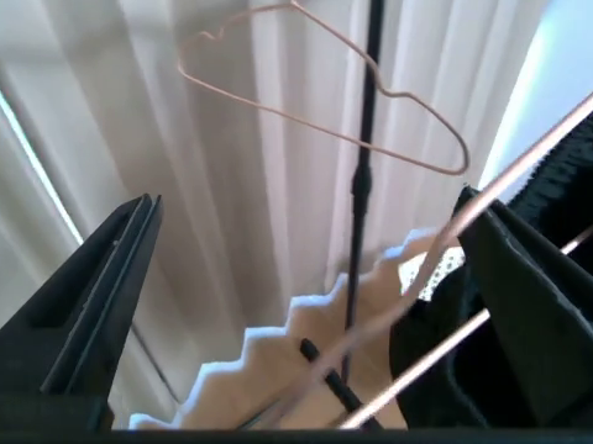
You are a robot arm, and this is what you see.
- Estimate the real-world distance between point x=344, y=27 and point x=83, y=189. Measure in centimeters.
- 57.9 centimeters
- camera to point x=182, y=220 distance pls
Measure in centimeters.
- 86.9 centimeters
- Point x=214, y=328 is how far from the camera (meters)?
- 1.128 meters
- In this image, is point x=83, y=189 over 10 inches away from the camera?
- yes
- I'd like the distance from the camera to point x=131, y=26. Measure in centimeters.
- 60.1 centimeters
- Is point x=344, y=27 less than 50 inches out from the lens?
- yes
